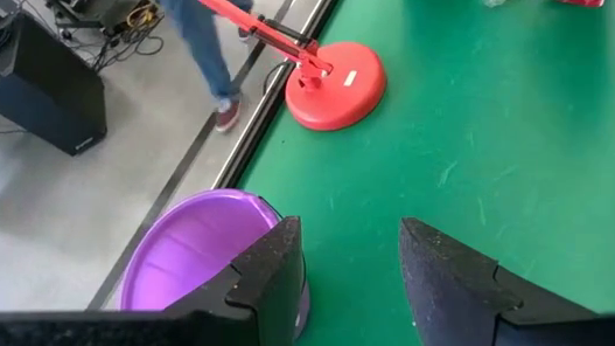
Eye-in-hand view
- What's the distance from my viewpoint to pixel x=191, y=118?
a: 7 feet b: 10 feet
- a: 7 feet
- depth of pixel x=62, y=144
a: 14 feet b: 7 feet c: 29 feet
- b: 7 feet
- What is the depth value of pixel x=56, y=210?
a: 7 feet b: 12 feet
- a: 7 feet
- depth from camera for pixel x=81, y=163
a: 7 feet b: 5 feet c: 12 feet
- a: 7 feet
